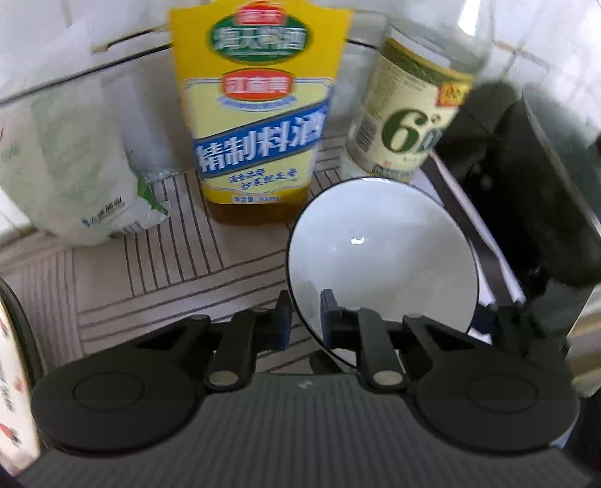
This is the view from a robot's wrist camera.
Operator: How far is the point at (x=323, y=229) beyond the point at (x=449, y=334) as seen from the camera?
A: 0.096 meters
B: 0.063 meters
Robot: A
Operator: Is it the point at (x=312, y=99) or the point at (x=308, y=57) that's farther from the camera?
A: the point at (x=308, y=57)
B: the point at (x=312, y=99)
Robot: B
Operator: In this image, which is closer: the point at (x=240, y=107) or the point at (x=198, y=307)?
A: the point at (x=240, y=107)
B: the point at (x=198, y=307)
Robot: A
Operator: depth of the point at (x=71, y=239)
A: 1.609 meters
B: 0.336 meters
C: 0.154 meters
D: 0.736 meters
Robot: C
